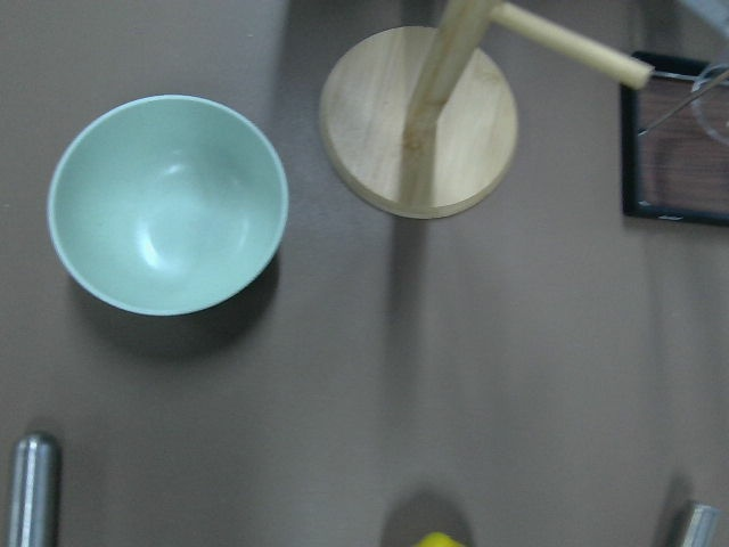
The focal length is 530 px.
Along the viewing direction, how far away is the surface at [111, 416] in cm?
33.2cm
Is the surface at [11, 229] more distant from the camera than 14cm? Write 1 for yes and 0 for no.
1
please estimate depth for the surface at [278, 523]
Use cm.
33.1cm
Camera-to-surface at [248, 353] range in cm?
35.0cm
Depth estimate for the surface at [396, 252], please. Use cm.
37.6cm
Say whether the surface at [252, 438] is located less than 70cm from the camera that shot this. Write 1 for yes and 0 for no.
1
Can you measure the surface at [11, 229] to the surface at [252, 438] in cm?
21.1cm
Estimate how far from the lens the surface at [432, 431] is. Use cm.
35.4cm
